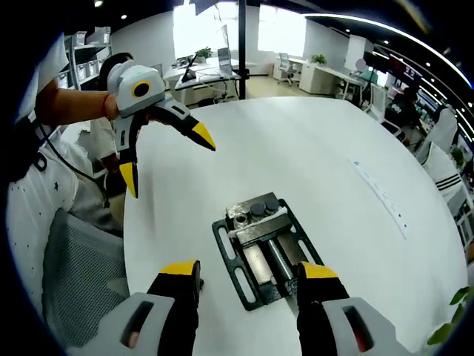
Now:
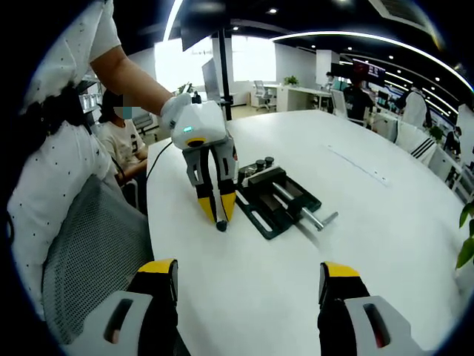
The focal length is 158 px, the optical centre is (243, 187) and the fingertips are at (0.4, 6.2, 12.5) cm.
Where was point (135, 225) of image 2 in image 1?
[110, 251]
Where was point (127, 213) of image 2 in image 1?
[99, 241]
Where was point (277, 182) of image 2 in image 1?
[276, 238]
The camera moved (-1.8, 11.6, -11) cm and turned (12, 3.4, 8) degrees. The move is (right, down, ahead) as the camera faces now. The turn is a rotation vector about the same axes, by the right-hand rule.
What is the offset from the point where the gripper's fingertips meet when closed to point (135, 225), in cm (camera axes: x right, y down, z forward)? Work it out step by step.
Same point in image 1: (110, 251)
Lens distortion: too large to triangulate
Estimated depth ≈ 25.6 cm
Right of the camera ≈ -21.5 cm
Down from the camera ≈ 7.6 cm
Offset = (right, down, depth) - fingertips = (-21.5, 7.6, 25.6) - (0.4, 6.2, 12.5) = (-21.9, 1.4, 13.1) cm
If I closed now, would that point be between the fingertips? no
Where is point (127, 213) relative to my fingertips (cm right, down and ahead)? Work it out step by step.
Same point in image 1: (99, 241)
Lens distortion: too large to triangulate
Estimated depth ≈ 24.8 cm
Right of the camera ≈ -23.0 cm
Down from the camera ≈ 5.2 cm
Offset = (right, down, depth) - fingertips = (-23.0, 5.2, 24.8) - (0.4, 6.2, 12.5) = (-23.4, -1.0, 12.3) cm
If I closed now, would that point be between the fingertips? no
